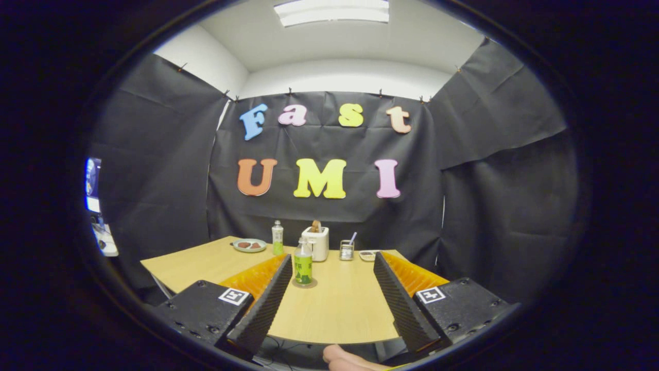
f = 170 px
- Is it the spot at pixel 363,271 or the plate at 249,245 that's closer to the camera?
- The spot at pixel 363,271.
- Distance from camera to the table at 340,309: does it exceed 17 centimeters?
- Yes.
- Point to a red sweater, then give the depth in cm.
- I can't see the red sweater here.
- I want to know how far the small holder is from the camera. Roughly is fine.
- ~81 centimeters.
